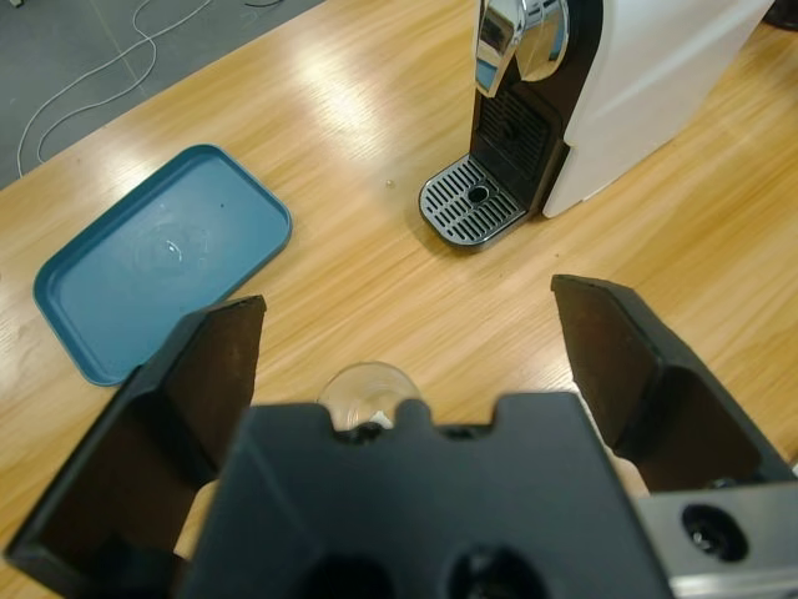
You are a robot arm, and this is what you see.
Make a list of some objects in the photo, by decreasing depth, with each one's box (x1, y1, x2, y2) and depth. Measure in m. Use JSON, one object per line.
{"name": "blue tray", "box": [34, 145, 292, 386], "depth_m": 0.378}
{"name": "white coffee machine", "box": [420, 0, 772, 246], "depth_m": 0.221}

